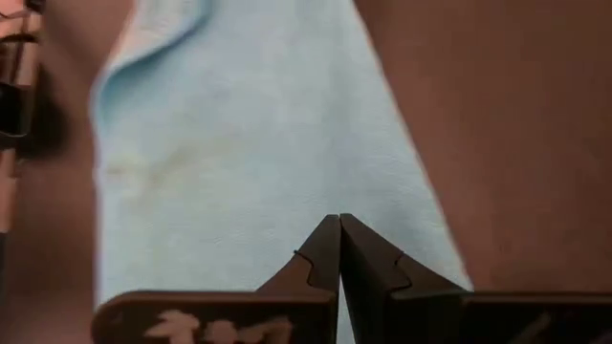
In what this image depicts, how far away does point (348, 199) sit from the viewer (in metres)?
0.14

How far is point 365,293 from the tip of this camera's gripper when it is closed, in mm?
39

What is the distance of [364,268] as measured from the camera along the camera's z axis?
7.1 centimetres

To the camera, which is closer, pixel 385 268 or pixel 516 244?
pixel 385 268

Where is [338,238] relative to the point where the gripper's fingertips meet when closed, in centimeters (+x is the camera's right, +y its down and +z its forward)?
(-0.2, -0.1, -2.6)

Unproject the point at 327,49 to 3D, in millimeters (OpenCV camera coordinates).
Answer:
(11, -68, 170)

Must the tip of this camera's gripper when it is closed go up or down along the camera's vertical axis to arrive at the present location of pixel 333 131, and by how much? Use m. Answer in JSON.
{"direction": "up", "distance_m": 0.039}

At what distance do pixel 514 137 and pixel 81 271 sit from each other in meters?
0.24

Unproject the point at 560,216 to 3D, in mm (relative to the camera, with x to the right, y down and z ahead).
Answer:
(97, 17, 117)

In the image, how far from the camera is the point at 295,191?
153 mm

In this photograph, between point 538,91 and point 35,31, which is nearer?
point 538,91

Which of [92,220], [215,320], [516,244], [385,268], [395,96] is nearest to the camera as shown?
[215,320]

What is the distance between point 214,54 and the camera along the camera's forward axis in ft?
0.64

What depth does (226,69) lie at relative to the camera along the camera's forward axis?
0.618 ft

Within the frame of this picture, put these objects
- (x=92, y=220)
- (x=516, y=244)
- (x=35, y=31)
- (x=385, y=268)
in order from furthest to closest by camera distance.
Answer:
(x=35, y=31)
(x=92, y=220)
(x=516, y=244)
(x=385, y=268)

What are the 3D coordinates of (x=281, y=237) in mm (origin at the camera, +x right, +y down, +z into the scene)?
(-13, 31, 148)

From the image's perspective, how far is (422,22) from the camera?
15.8 cm

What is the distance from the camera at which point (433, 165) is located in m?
0.14

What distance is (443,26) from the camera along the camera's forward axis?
15.4 cm

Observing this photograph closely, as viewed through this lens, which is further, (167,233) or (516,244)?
(167,233)

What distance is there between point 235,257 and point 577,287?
0.456 ft

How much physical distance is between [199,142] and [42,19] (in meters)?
0.23

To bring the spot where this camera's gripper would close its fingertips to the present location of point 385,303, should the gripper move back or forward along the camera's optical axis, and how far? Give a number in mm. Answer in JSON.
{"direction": "back", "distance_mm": 51}

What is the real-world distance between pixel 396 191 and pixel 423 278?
0.259 feet

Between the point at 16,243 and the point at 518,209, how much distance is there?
29.1cm

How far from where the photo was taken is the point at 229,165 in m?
0.17

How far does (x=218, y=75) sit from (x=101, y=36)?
0.409ft
